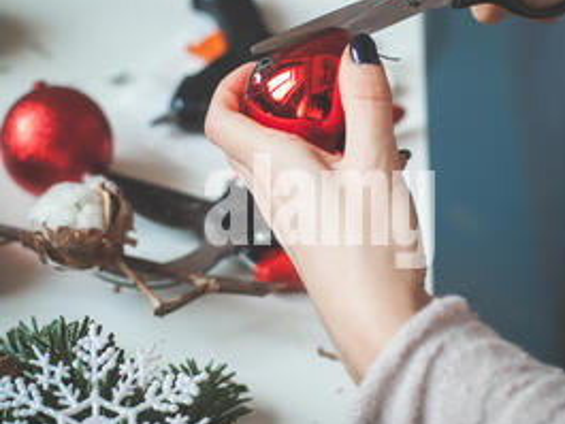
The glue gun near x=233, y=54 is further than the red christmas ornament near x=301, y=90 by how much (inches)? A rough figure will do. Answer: It's 8 inches deeper.
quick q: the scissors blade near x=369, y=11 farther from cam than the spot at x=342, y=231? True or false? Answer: true
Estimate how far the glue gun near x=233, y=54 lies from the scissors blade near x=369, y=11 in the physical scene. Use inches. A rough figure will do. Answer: It's about 8 inches.
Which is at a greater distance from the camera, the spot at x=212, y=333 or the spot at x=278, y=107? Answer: The spot at x=212, y=333.
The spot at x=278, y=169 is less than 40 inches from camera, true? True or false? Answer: true
